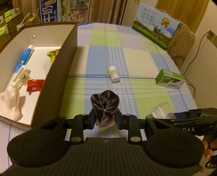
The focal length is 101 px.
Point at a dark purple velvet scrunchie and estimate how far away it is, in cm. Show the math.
Pixel: (105, 105)
Endpoints: (94, 112), (118, 107)
Size in pixels = √((118 − 94)² + (112 − 107)²) = 25 px
Physical size ≈ 2.9 cm
Depth = focal length × physical size ÷ size in pixels = 101 × 2.9 ÷ 25 = 11.7 cm
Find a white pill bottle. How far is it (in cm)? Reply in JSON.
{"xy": [113, 73], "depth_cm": 29.8}
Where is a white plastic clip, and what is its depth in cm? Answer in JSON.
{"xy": [20, 77], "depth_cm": 22.5}
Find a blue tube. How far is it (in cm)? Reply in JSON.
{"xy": [24, 58], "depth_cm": 28.7}
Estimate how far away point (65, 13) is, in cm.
39.8
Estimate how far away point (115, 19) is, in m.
1.203
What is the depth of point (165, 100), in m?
0.298
